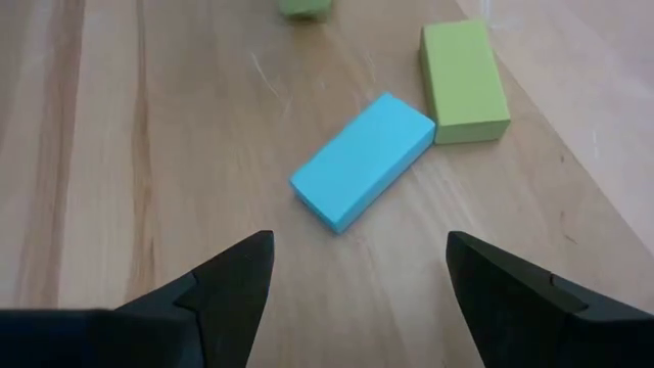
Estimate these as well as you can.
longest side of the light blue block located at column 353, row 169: 2.4 inches
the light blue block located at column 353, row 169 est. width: 1.2 inches
